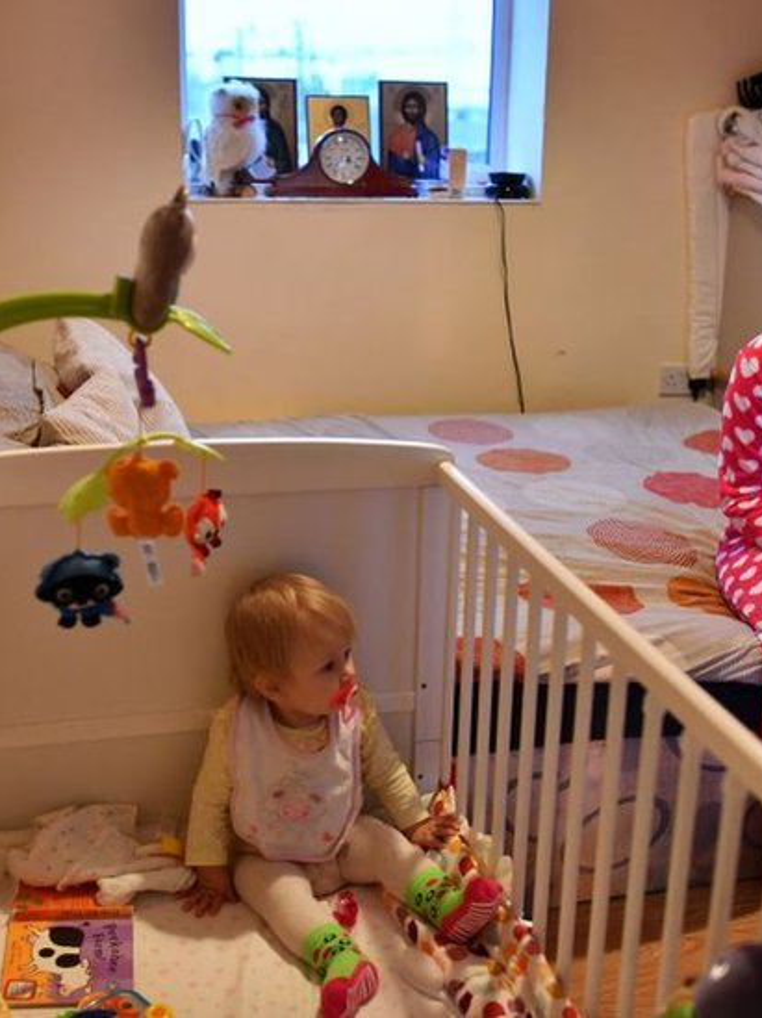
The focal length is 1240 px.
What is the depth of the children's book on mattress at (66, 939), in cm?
155.6
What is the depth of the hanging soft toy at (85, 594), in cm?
118.4
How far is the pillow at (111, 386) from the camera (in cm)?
235.0
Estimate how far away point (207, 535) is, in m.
1.276
